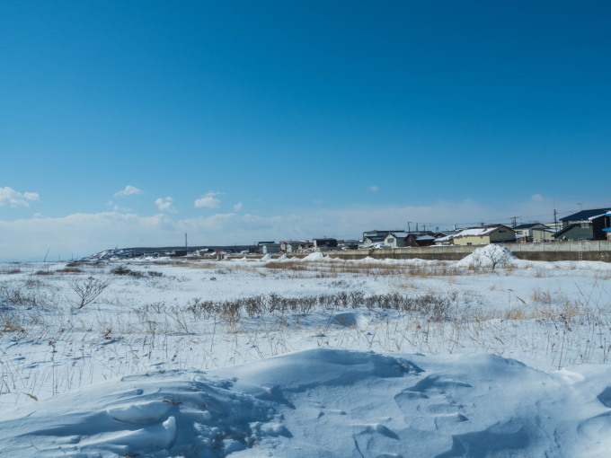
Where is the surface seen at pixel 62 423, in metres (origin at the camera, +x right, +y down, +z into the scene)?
(-1.63, 1.30, 2.35)

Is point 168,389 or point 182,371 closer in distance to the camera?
point 168,389

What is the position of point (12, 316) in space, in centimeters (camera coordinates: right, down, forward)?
(-769, 230, 920)

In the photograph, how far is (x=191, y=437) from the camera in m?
2.41

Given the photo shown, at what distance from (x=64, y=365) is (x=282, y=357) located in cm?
337

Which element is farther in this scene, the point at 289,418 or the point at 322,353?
the point at 322,353

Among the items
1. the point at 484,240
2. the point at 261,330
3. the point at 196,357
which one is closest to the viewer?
the point at 196,357

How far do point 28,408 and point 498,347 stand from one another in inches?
233

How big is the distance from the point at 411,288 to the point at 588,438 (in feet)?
44.6

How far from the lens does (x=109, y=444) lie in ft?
7.37

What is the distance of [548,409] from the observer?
312cm

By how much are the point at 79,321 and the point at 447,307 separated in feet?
34.8

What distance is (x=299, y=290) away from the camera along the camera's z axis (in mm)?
16516

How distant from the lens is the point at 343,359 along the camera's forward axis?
3621 millimetres

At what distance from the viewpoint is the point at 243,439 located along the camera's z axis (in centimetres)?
251

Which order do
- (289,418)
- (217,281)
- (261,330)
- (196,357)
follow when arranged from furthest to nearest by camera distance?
(217,281), (261,330), (196,357), (289,418)

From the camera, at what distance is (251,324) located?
29.5 ft

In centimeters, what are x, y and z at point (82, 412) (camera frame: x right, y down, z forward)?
(-158, 130, 248)

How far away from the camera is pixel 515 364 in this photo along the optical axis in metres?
3.82

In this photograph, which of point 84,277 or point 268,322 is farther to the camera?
point 84,277

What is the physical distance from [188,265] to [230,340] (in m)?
47.0

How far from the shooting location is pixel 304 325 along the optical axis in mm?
9070

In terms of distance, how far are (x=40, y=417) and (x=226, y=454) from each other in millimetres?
1299
